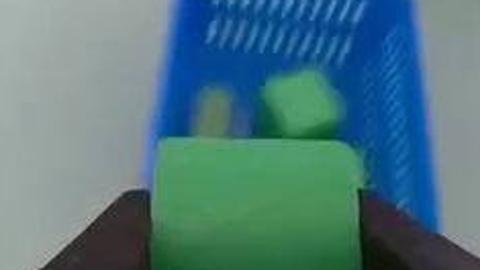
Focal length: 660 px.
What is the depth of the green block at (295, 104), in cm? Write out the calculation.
Physical size ≈ 3.6 cm
Edge pixels: (260, 104), (342, 104)
Size in pixels = 342 − 260 = 82 px
Distance = focal length × physical size / size in pixels = 660 × 3.6 / 82 = 29.0 cm
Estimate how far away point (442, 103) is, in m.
0.336
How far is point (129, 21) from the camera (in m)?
0.347
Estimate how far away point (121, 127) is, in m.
0.311
